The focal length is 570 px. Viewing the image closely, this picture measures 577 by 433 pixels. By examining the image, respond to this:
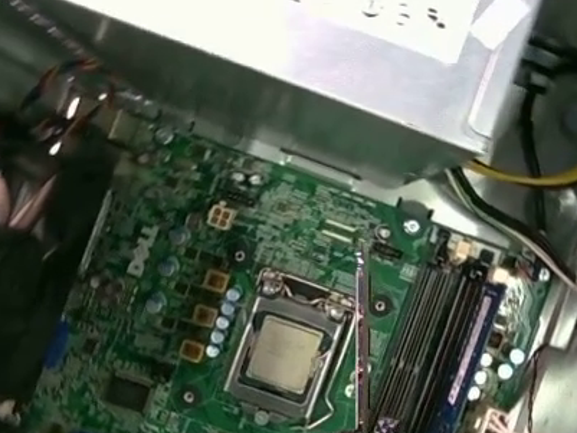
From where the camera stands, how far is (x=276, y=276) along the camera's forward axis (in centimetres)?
28.3

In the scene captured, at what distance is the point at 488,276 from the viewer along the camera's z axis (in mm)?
268

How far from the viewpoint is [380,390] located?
277mm

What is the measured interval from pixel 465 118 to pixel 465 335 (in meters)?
0.156

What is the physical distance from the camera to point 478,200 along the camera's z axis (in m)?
0.278

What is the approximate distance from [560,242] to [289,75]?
8.30 inches

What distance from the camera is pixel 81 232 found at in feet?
0.771

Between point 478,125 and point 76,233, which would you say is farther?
point 76,233

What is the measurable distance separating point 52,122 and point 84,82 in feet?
0.074

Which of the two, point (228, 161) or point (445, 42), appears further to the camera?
point (228, 161)

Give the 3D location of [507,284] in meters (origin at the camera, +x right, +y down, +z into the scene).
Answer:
(0.111, 0.034, 0.282)

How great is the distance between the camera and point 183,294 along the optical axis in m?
0.287

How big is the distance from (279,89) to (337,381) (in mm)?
175

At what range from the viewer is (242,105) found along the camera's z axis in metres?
0.210

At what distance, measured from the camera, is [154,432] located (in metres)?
0.287

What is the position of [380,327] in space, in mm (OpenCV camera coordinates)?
(47, 56, 285)

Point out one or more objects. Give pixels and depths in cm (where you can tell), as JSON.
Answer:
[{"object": "CPU socket", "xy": [282, 361], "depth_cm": 27.9}, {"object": "green motherboard", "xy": [147, 312], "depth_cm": 28.8}, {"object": "power supply", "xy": [161, 68]}]
